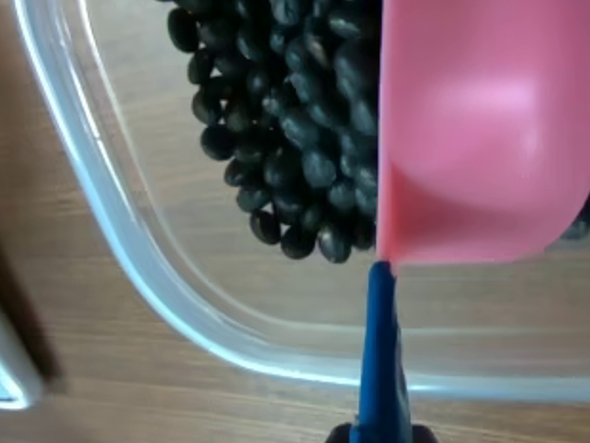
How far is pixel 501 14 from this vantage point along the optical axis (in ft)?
0.292

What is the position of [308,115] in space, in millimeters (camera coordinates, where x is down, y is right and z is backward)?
(-22, 3, -130)

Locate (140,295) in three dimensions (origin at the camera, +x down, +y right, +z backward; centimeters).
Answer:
(3.0, -6.2, -26.6)

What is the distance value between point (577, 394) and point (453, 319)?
0.045 m

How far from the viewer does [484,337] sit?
19.2 centimetres

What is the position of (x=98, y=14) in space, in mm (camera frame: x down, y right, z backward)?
(-69, -64, -216)

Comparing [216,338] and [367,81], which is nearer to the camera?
[367,81]

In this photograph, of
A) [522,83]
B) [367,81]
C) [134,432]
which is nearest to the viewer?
[522,83]

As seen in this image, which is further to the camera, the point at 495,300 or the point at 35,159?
the point at 35,159

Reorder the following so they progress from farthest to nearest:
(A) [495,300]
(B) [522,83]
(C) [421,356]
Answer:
(C) [421,356] > (A) [495,300] > (B) [522,83]

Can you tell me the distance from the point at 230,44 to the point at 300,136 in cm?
2.6

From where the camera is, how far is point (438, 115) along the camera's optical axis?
0.093 meters

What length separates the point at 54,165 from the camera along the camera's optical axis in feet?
0.850

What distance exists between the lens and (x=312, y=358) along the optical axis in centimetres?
23.3

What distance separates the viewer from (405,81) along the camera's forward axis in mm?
92

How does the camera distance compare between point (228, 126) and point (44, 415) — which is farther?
point (44, 415)

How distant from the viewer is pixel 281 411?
9.98 inches

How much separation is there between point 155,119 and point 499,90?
0.504 feet

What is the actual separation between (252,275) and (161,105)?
6.7cm

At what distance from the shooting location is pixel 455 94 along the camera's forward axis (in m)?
0.092

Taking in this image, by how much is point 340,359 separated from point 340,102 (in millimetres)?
129

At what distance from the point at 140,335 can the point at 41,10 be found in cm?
17.5

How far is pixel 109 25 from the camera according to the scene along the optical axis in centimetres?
21.6
